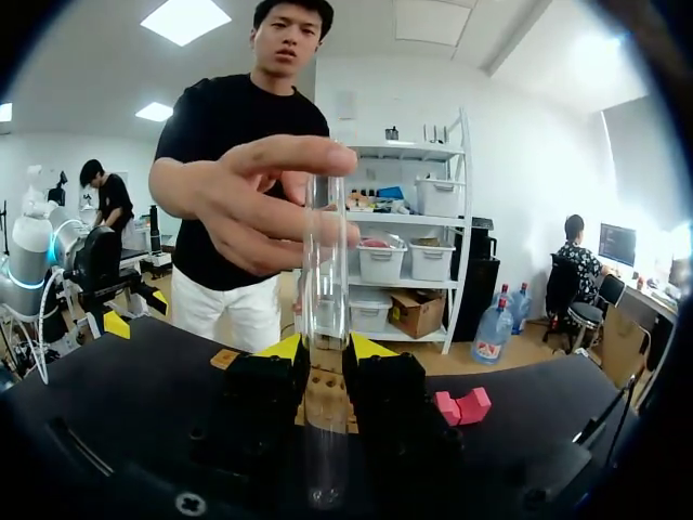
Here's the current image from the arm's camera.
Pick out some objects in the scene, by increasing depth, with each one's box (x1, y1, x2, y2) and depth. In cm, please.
pink plastic block: [456, 388, 492, 425], 21.7 cm
pink plastic block: [435, 392, 460, 426], 22.0 cm
blue water jug: [471, 298, 513, 364], 119.4 cm
white storage bin: [416, 179, 463, 218], 129.3 cm
white storage bin: [357, 240, 407, 284], 133.7 cm
white storage bin: [410, 244, 455, 282], 134.2 cm
white metal shelf: [349, 269, 458, 289], 138.9 cm
cardboard box: [389, 290, 446, 339], 140.5 cm
white metal shelf: [346, 211, 465, 227], 141.3 cm
white metal shelf: [345, 141, 465, 162], 143.0 cm
blue water jug: [509, 283, 531, 335], 143.5 cm
white storage bin: [349, 287, 392, 333], 150.3 cm
white metal shelf: [356, 322, 447, 342], 152.1 cm

